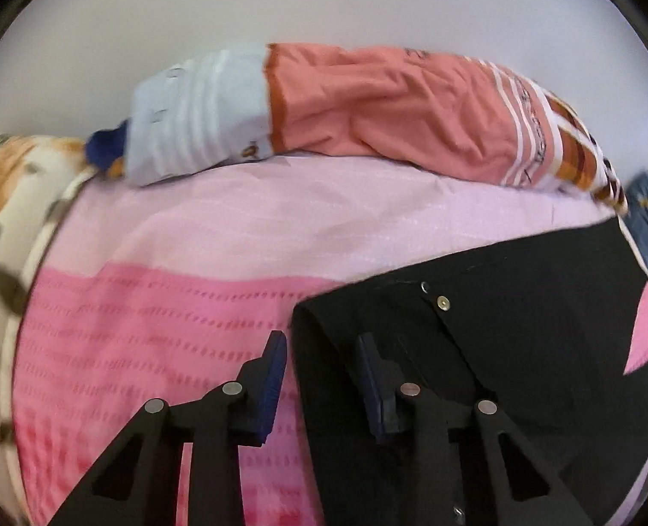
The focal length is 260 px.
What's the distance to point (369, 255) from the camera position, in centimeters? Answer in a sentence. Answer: I'd estimate 19.0 cm.
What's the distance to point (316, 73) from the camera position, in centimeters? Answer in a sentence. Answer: I'd estimate 20.8 cm.
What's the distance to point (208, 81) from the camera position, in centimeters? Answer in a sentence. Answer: I'd estimate 18.9 cm.
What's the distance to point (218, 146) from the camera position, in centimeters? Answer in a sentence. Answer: I'd estimate 20.2 cm.
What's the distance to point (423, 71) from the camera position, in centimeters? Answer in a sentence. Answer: I'd estimate 21.3 cm.
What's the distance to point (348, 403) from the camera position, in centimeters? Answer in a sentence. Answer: I'd estimate 11.7 cm.
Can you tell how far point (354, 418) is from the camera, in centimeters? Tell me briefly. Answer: Roughly 11.3 cm.
